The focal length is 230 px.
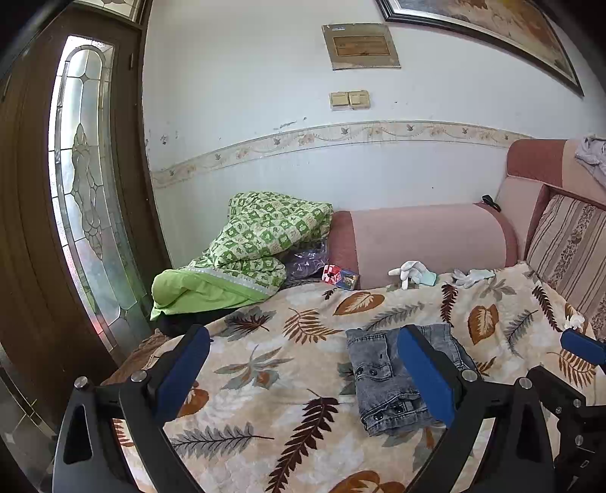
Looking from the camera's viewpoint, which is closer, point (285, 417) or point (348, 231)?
point (285, 417)

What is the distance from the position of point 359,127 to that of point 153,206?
104.7cm

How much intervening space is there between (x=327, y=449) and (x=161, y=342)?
50.2 centimetres

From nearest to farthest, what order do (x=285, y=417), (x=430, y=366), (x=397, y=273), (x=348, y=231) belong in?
(x=430, y=366) < (x=285, y=417) < (x=397, y=273) < (x=348, y=231)

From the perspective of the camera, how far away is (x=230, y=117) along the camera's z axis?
0.895 m

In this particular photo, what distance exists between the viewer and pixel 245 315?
2.125 feet

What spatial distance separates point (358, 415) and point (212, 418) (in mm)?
256

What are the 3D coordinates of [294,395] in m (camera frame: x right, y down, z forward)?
(-0.013, 0.244, 0.372)

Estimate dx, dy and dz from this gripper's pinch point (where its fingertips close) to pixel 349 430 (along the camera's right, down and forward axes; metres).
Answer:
(0.075, 0.232, 0.159)

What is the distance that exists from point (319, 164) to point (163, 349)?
2.906 ft

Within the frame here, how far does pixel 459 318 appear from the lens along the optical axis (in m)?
0.485

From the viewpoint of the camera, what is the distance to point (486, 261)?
0.663 metres

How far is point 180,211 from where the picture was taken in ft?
3.579

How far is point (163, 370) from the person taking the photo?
7.1 cm

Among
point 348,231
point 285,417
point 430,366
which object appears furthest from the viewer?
point 348,231

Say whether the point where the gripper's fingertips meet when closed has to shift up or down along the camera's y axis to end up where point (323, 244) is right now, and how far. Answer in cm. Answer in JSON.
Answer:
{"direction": "up", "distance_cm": 9.6}

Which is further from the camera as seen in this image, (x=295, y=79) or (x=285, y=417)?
(x=295, y=79)

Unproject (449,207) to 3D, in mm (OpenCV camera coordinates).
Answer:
(627, -228, 825)

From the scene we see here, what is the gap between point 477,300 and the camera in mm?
528

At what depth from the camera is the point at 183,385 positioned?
0.256 ft

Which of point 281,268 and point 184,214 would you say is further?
point 184,214

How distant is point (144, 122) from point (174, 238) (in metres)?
0.703

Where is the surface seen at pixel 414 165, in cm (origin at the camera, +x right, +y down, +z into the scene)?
(49.1, -41.7, 86.6)

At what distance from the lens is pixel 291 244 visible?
2.476 ft

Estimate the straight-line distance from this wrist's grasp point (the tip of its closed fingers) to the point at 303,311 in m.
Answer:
0.521

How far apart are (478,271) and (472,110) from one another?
78.3 centimetres

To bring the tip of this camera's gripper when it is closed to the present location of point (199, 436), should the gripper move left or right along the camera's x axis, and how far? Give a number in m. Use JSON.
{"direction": "left", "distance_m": 0.176}
